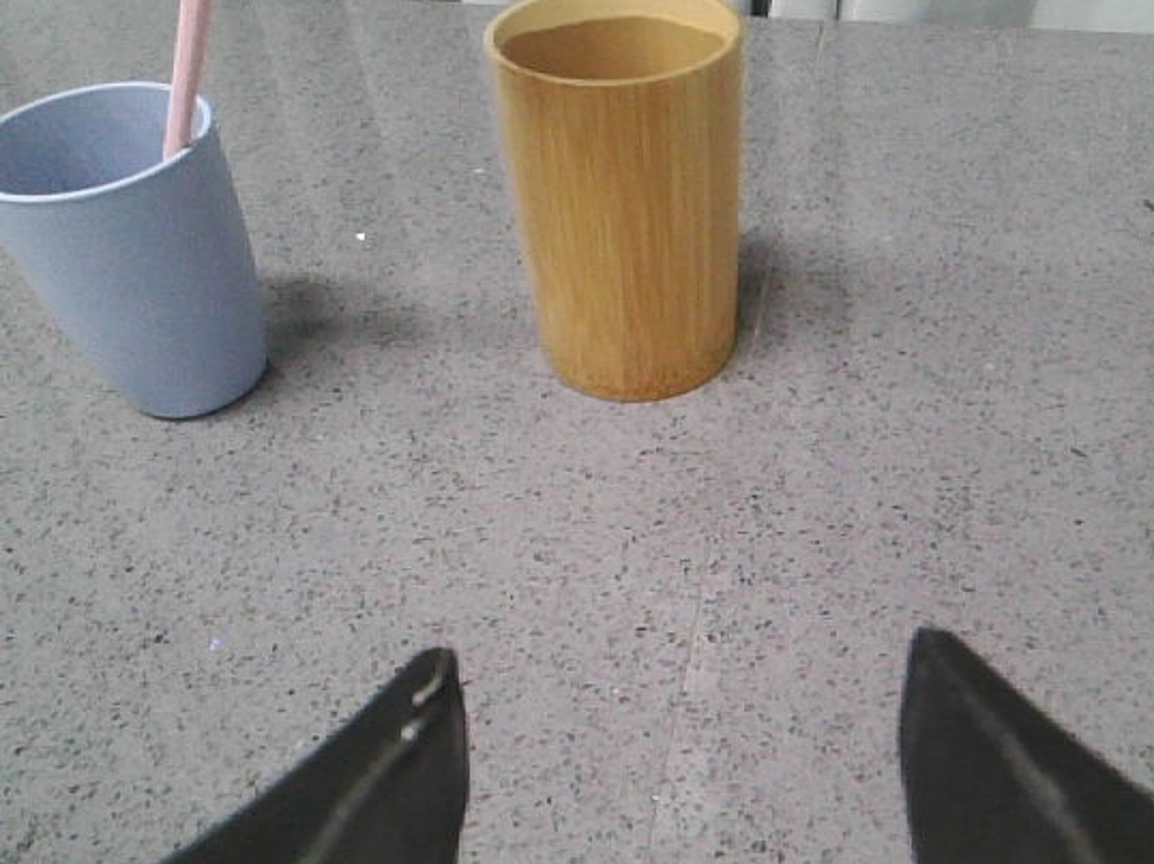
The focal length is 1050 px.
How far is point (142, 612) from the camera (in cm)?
33.3
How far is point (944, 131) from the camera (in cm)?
53.9
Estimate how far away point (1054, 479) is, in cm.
36.3
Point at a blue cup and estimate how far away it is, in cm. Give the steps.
Position in the image: (125, 239)
Edge pixels: (81, 89), (175, 417)
Span in the image = √((175 − 81)² + (417 − 89)²) = 341 px
Physical span ≈ 11.8 cm
Distance from the camera = focal length × physical span ÷ span in the image = 1050 × 11.8 ÷ 341 = 36.3 cm
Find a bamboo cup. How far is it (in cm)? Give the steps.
Position in the image: (593, 228)
Edge pixels: (515, 190), (736, 190)
Span in the image = 736 − 515 = 221 px
Physical span ≈ 7.5 cm
Distance from the camera = focal length × physical span ÷ span in the image = 1050 × 7.5 ÷ 221 = 35.6 cm
